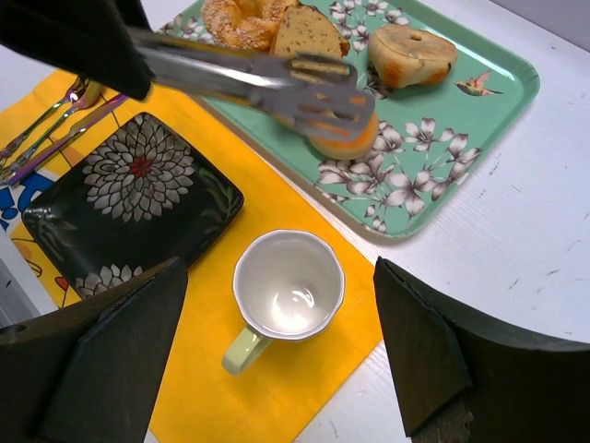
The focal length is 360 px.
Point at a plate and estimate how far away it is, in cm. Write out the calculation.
Pixel: (144, 202)
Edges: (62, 274), (202, 156)
Apparent span = sqrt((202 - 62)^2 + (274 - 156)^2) = 183 px
Real span: about 19.6 cm
Distance = focal length * real span / apparent span = 360 * 19.6 / 183 = 38.6 cm
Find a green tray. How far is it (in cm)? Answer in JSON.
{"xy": [439, 129], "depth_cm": 43.2}
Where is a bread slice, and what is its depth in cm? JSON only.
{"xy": [306, 31], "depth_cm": 39.1}
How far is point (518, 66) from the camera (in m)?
0.448
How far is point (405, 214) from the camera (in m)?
0.396
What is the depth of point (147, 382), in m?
0.107
